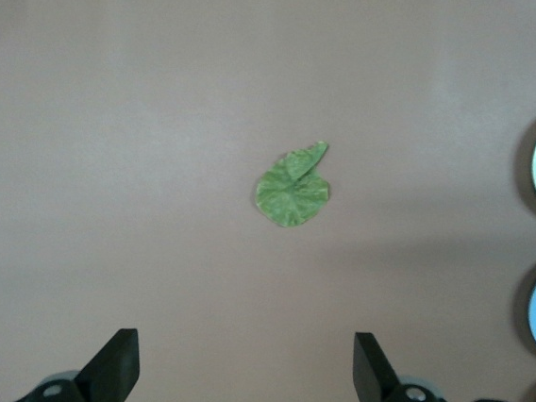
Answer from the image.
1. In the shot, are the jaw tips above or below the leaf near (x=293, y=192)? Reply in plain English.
The jaw tips appear below the leaf near (x=293, y=192) in the shot.
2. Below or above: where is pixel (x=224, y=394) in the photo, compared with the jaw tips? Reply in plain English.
Pixel (x=224, y=394) appears below the jaw tips in the photo.
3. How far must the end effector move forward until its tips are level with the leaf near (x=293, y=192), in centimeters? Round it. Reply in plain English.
The leaf near (x=293, y=192) lies ahead of the gripper tips, along the gripper axis, by 44 centimeters.
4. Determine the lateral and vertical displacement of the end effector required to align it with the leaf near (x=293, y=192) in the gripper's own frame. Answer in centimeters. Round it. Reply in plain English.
To line the gripper up with the leaf near (x=293, y=192) in its own frame, it should move 5 centimeters to the right and 5 centimeters up.
